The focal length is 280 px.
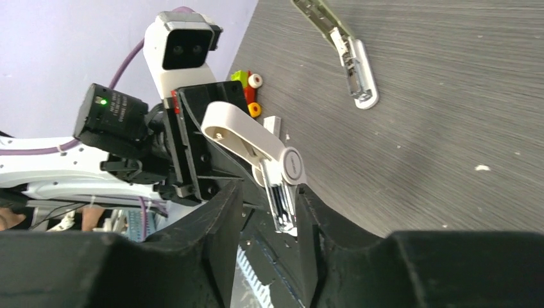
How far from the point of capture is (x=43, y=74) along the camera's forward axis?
58.6 cm

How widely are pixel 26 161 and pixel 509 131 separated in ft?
1.758

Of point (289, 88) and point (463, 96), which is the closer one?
point (463, 96)

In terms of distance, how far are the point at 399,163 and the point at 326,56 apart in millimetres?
214

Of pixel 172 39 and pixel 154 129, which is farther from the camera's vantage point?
pixel 154 129

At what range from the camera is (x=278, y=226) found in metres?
0.200

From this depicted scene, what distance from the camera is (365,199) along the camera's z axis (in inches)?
13.12

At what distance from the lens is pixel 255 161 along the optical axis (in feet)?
0.611

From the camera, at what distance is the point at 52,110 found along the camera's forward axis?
62.0cm

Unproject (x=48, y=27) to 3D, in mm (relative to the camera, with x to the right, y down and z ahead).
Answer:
(-456, -258, 557)

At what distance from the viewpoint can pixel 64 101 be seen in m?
0.624

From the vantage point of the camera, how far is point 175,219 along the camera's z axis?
0.776 m

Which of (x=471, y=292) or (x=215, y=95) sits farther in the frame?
(x=215, y=95)

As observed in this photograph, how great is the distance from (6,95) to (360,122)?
0.704 metres

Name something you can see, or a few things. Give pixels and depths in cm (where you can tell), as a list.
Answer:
- stapler (349,54): 35.8 cm
- tiny flat white box (272,124)

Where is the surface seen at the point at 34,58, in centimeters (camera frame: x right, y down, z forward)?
(-49.3, -20.0, 56.7)

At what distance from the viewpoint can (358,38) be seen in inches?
15.37

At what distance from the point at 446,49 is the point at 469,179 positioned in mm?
141
